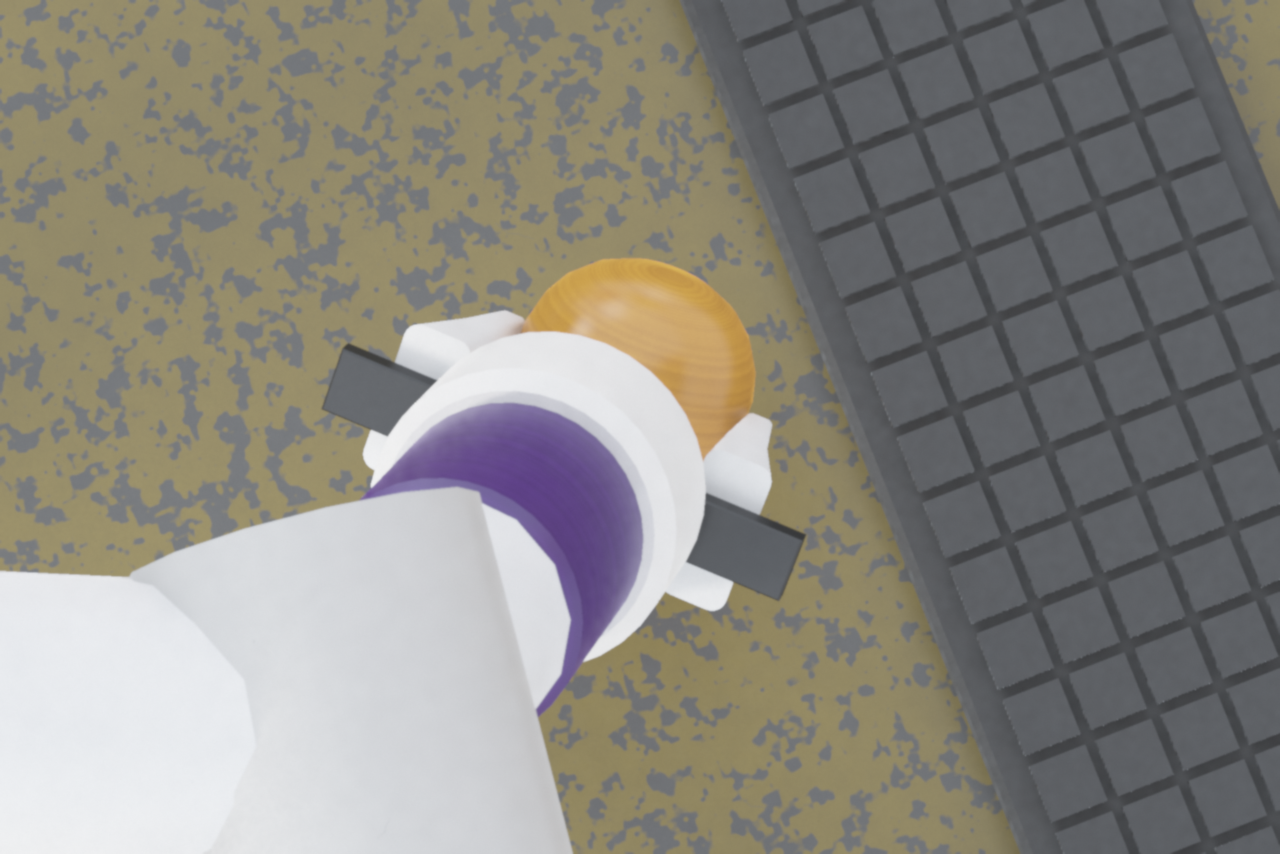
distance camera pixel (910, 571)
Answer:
1178 mm.
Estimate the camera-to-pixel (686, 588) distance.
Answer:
1036 mm.
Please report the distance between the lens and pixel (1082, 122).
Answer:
1188 mm.
